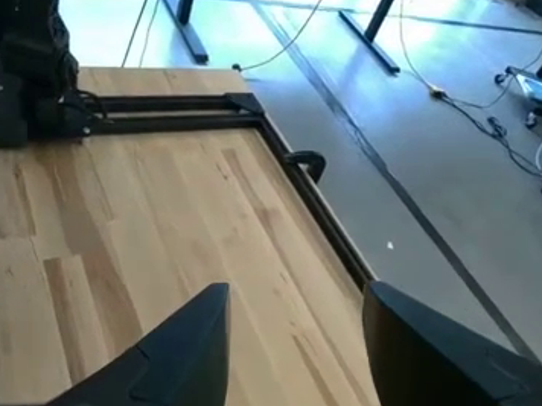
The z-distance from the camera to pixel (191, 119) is 87.4 centimetres.
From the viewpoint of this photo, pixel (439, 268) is 224.6 centimetres away.
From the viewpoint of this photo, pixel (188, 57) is 284.2 centimetres away.
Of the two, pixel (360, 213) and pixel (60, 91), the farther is pixel (360, 213).
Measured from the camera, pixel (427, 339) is 7.7 centimetres away.
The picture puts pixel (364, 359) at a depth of 65.0 centimetres.
